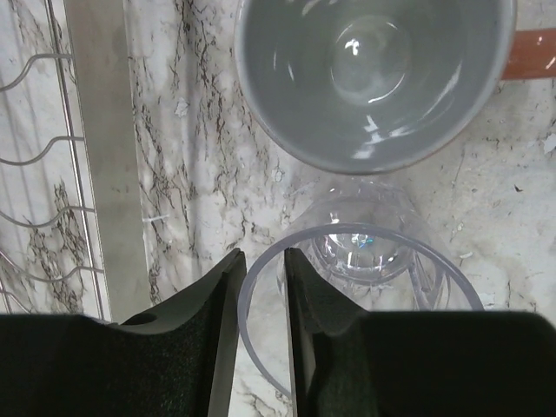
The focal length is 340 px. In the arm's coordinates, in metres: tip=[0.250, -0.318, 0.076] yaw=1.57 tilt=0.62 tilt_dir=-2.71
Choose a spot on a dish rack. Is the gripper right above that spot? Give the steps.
Dish rack: at (120, 282)
Where the gripper would land: (296, 213)
Offset right in the image ≈ -0.073 m
Offset up in the image ≈ -0.021 m
Image right, in the arm's axes = (cos(yaw), sin(yaw)) = (cos(1.57), sin(1.57)) = (0.001, 1.000)
Image up, in the arm's axes = (-sin(yaw), cos(yaw)) = (-1.000, 0.001)
Move = offset right · image right + offset up · image up = -0.073 · (0.001, 1.000) + (-0.021) · (-1.000, 0.001) = (0.021, -0.073) m
Goal = tip + move = (0.250, -0.318) + (0.021, -0.073) = (0.271, -0.391) m
Distance to move = √(0.021² + (-0.073)²) = 0.076 m
Lined up (within 0.02 m)? 0.076 ≥ 0.02, so no
